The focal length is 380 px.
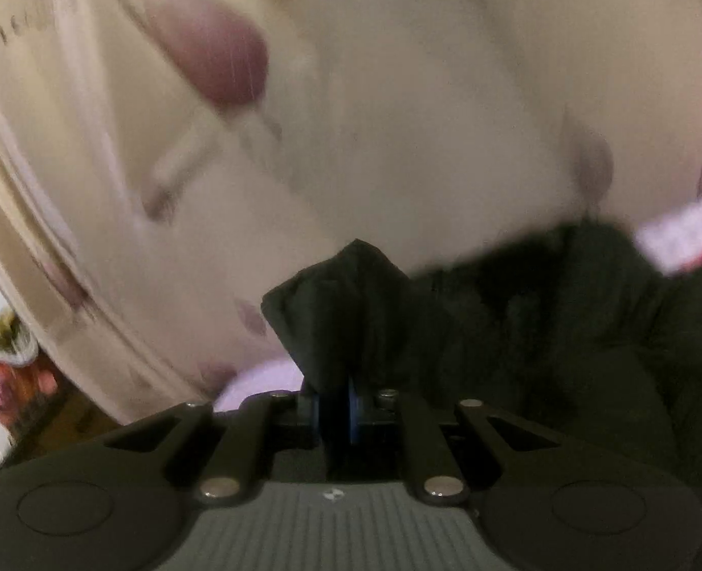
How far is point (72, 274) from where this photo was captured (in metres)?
0.56

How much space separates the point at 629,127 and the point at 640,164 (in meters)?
0.04

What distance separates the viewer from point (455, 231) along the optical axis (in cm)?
35.8

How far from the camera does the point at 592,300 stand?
239mm

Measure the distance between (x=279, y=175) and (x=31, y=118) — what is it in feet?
1.45

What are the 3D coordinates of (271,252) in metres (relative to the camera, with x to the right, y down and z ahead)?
(-0.101, -0.042, 0.479)

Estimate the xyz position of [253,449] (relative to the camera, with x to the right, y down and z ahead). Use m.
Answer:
(-0.019, 0.032, 0.068)

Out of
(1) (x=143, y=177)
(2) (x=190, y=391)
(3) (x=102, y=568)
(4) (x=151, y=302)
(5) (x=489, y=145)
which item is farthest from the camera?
(2) (x=190, y=391)

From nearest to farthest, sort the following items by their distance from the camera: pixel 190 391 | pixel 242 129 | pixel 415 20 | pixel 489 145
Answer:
pixel 415 20 < pixel 489 145 < pixel 242 129 < pixel 190 391

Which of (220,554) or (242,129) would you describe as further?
(242,129)

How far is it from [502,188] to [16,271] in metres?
1.05

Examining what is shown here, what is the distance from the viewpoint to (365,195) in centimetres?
35.1

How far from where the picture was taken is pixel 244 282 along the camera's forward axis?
52.8 centimetres

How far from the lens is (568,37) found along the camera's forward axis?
20.4cm

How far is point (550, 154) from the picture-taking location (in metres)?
0.29

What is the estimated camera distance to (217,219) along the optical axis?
1.545 ft

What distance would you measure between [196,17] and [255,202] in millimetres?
234

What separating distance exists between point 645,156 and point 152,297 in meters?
0.65

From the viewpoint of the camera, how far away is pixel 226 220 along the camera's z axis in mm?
468

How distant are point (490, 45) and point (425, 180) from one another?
0.14m

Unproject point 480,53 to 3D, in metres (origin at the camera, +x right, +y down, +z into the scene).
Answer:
(0.105, -0.186, 0.252)

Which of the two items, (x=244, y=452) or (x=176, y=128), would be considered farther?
(x=176, y=128)

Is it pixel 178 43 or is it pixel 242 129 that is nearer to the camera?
pixel 178 43
